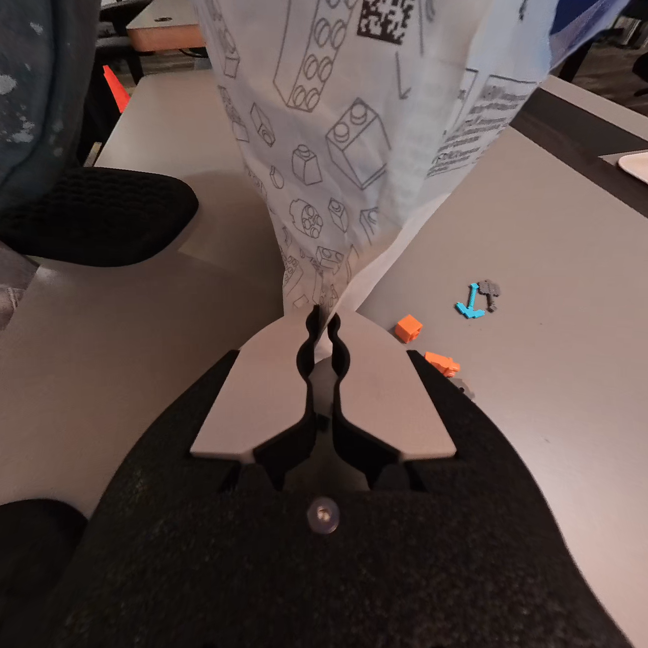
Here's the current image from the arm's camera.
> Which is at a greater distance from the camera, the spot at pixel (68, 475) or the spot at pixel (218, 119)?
The spot at pixel (218, 119).
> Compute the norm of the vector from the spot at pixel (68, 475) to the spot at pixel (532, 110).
66.4 centimeters.
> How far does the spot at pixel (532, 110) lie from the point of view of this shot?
41.2 centimeters.
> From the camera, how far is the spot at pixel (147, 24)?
52.6 centimeters.
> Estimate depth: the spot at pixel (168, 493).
5.6 centimeters.
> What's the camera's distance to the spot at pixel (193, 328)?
19.9 centimeters.
